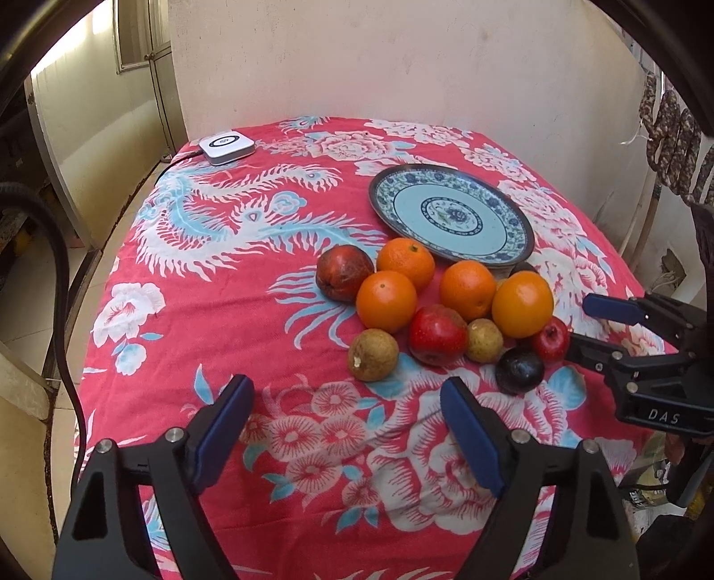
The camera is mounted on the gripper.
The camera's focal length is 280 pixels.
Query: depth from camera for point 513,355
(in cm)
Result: 12.0 centimeters
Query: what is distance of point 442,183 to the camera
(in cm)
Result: 24.6 centimeters
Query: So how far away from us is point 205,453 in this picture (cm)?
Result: 6.6 centimeters
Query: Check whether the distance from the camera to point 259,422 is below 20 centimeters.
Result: Yes
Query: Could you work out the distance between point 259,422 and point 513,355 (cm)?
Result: 12.9 centimeters
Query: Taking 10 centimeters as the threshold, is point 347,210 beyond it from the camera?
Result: Yes
